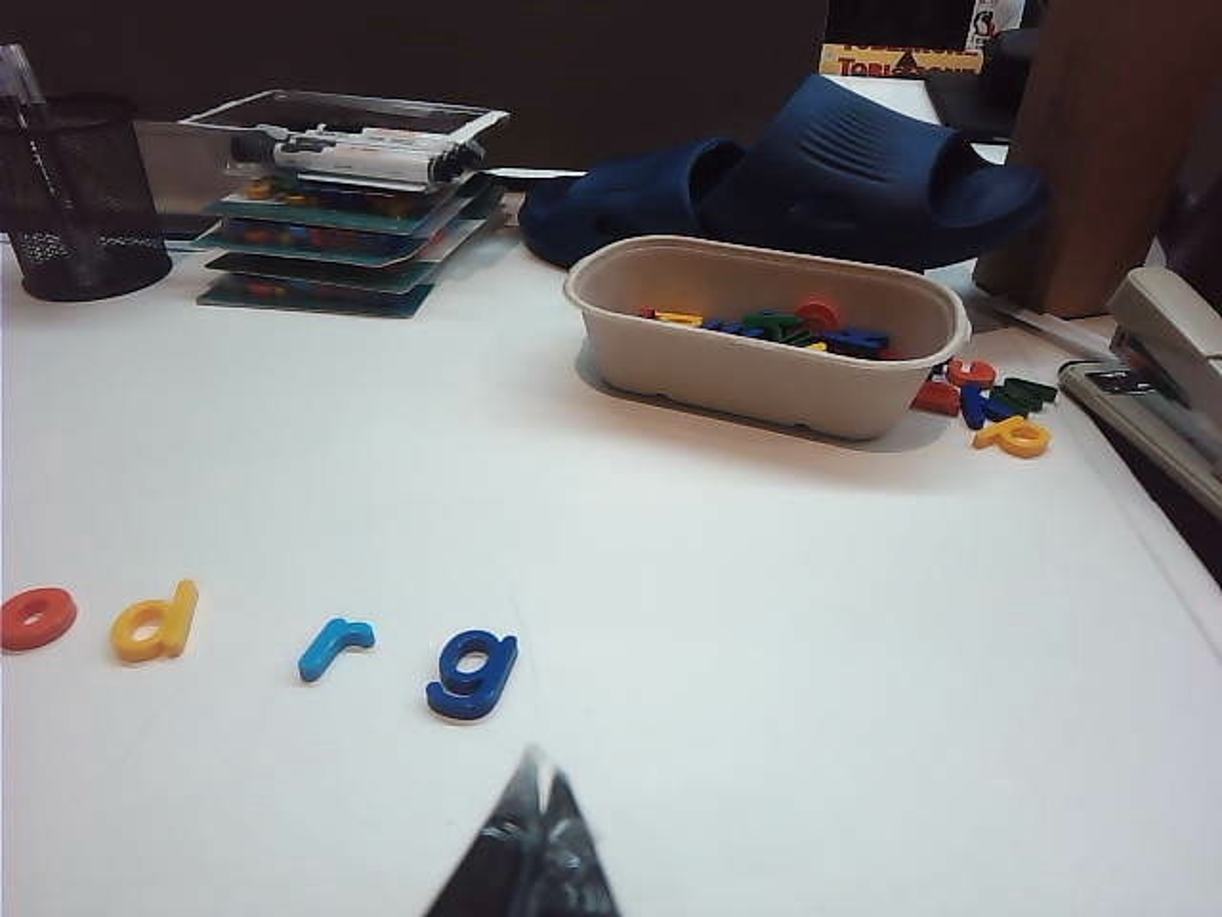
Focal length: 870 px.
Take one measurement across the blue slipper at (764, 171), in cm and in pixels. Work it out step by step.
Actual size ≈ 26.8 cm
Endpoints: (591, 171), (1037, 173)
Apparent size = √((1037 − 591)² + (173 − 171)²) = 446 px
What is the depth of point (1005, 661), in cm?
29.4
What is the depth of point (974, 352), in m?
0.486
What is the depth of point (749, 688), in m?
0.281
